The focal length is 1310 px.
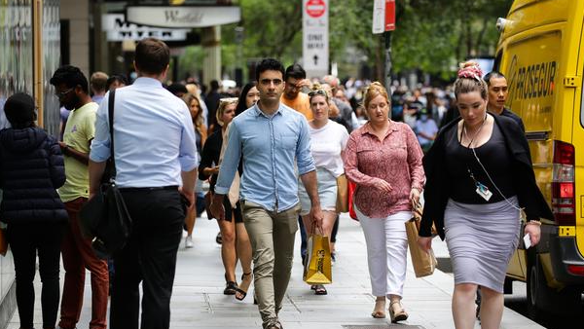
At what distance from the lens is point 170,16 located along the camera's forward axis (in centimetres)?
2103

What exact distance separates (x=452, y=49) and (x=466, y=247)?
4095cm

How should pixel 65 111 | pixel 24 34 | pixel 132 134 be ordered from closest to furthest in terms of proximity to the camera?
pixel 132 134 → pixel 24 34 → pixel 65 111

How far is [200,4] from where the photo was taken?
21221mm

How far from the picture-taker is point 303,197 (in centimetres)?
1144

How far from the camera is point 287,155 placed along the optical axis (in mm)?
9047

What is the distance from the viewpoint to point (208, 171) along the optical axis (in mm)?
11261

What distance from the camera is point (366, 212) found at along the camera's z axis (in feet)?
33.1

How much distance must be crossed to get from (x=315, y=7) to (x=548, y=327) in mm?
11784

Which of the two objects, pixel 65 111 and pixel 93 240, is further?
pixel 65 111

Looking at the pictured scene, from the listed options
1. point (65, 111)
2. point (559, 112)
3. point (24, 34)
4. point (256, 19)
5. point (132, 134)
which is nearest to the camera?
point (132, 134)

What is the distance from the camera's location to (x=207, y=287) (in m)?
11.9

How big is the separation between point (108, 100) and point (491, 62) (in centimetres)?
3922

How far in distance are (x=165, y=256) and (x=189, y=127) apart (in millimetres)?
718

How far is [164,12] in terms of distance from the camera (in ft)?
69.1

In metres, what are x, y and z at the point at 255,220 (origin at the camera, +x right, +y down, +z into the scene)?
(-0.25, 0.38, 8.97)

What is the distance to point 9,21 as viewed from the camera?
31.5ft

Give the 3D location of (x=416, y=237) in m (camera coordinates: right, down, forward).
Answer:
(0.93, 0.55, 9.80)

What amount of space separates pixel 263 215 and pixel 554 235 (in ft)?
6.61

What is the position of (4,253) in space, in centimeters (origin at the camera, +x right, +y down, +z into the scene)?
(-185, 57, 841)

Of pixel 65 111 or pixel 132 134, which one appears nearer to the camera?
pixel 132 134

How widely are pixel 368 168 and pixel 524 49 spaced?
5.33ft

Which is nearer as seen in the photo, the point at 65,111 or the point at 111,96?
the point at 111,96
